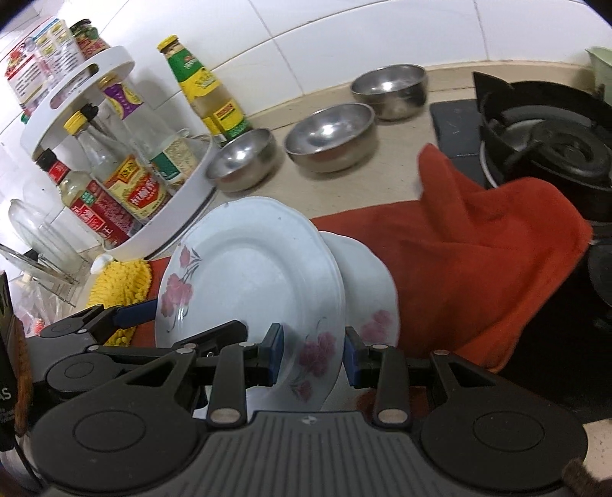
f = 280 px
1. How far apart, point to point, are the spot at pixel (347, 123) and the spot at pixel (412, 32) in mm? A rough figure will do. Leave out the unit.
205
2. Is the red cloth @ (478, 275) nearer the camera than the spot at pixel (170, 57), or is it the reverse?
red cloth @ (478, 275)
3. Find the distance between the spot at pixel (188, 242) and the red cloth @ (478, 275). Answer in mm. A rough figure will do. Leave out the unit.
203
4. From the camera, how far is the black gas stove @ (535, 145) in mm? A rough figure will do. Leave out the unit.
139
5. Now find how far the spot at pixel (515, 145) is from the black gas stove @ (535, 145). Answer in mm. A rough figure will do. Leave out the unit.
118
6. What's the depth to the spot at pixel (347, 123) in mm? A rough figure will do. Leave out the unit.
334
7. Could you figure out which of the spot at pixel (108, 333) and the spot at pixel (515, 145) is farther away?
spot at pixel (515, 145)
